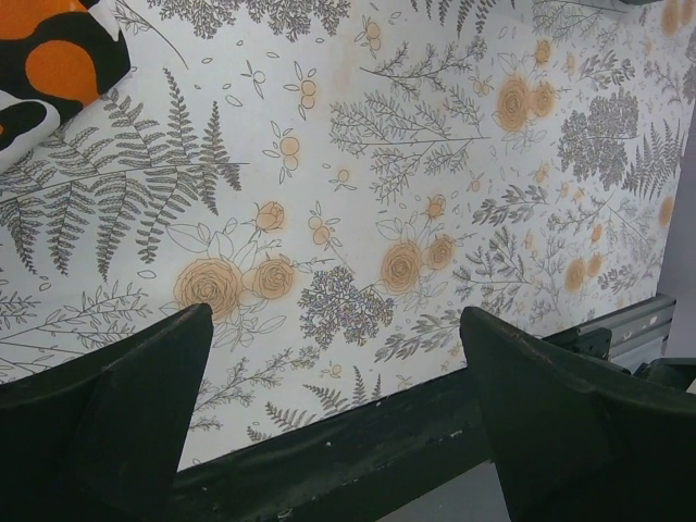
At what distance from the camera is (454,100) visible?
1.053 ft

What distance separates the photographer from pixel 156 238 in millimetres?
228

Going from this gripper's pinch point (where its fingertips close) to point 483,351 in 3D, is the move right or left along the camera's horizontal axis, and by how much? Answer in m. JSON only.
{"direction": "right", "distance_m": 0.045}

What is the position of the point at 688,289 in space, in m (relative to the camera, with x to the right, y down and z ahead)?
(0.520, 0.037, 0.627)

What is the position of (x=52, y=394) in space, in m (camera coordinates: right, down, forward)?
(-0.049, 0.022, 0.072)

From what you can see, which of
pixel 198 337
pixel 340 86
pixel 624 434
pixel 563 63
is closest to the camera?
pixel 624 434

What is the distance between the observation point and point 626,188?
1.625ft

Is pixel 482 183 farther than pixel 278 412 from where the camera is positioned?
Yes

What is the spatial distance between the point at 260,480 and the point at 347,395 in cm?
8.6

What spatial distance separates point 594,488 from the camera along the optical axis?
7.2 centimetres

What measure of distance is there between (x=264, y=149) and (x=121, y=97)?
0.078 m

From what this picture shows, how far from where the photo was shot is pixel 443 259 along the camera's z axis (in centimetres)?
35.2

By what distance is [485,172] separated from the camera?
0.356 m

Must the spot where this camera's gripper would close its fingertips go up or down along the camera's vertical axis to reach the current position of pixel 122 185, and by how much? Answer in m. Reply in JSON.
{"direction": "up", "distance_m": 0.058}

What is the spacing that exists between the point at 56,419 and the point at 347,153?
239 millimetres

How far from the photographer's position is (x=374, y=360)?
334mm

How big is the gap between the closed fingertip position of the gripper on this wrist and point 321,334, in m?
0.155

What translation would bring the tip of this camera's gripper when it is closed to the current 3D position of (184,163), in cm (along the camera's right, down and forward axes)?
(-8.2, -7.2, 7.8)

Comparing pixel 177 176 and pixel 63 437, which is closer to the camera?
pixel 63 437

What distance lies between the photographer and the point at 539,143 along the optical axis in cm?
38.8

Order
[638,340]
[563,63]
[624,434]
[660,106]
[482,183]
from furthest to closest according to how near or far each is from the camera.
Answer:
[638,340]
[660,106]
[563,63]
[482,183]
[624,434]

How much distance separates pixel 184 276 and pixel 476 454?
1.187 ft

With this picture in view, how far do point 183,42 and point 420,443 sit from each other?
1.178ft

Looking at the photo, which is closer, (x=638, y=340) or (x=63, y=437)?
(x=63, y=437)

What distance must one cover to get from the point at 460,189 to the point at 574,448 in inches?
11.36

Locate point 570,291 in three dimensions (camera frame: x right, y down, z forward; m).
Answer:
(0.259, 0.030, 0.475)

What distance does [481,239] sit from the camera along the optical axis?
0.373 meters
